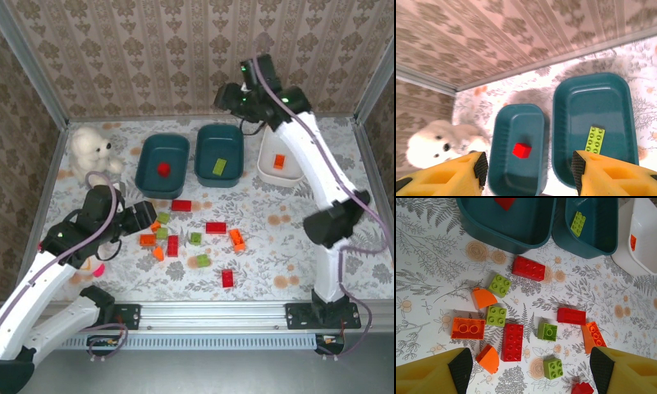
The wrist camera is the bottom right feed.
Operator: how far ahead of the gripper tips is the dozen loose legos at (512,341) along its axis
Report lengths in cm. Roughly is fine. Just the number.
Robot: 14
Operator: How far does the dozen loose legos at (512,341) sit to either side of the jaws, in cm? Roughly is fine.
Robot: left: 3
